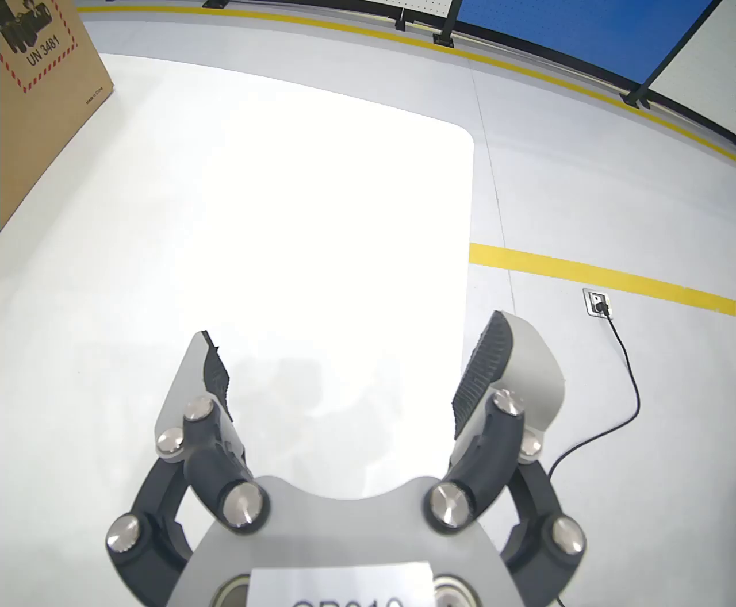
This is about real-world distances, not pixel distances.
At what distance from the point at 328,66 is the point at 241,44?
50.8 cm

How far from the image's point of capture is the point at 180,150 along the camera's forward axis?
298 millimetres

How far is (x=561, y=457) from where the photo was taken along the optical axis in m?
0.771

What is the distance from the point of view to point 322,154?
12.47 inches

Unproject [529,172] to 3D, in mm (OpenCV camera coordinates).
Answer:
(848, -675, 1273)

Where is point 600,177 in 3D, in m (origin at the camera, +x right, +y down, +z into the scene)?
(1.290, -0.709, 1.336)

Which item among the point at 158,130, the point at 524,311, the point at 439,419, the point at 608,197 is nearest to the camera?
the point at 439,419

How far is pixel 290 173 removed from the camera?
301 mm

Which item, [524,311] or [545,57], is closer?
[524,311]

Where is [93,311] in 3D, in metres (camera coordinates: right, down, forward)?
(-0.219, -0.001, 0.228)

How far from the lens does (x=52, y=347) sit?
0.704ft

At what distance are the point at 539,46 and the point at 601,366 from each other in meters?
2.106

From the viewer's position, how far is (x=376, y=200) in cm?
30.1

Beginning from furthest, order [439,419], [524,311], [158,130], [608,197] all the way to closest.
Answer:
[608,197] → [524,311] → [158,130] → [439,419]

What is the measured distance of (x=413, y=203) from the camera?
306 millimetres

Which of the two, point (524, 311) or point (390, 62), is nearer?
point (524, 311)

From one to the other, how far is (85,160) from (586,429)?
4.084ft

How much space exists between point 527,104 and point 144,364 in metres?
2.162

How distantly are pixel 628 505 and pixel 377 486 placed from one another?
1.056 m

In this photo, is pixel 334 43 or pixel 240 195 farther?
pixel 334 43

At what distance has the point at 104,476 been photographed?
189 millimetres

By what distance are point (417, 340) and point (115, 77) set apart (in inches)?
20.29

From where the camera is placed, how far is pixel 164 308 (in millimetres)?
235
